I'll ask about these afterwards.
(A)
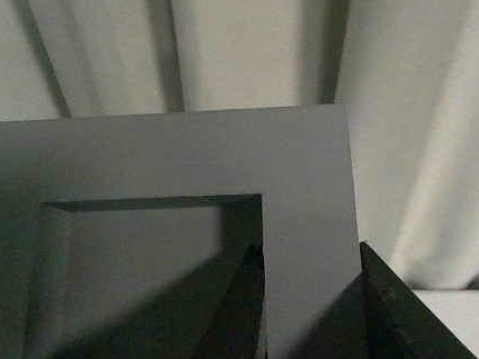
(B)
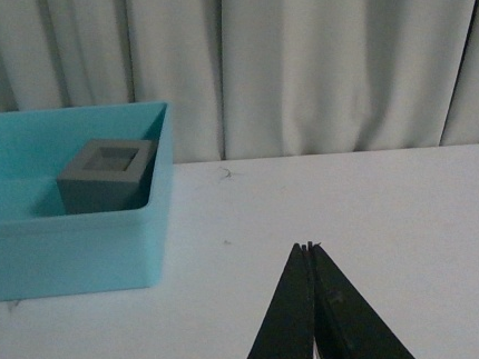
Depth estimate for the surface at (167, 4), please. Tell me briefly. It's about 51.2 cm away.
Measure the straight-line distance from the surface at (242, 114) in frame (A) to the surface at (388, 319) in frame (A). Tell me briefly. About 5.1 cm, straight-line.
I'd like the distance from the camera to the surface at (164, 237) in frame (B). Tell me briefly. Depth: 48.8 cm.
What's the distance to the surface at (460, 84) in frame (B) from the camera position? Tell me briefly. Roughly 59.4 cm from the viewpoint.
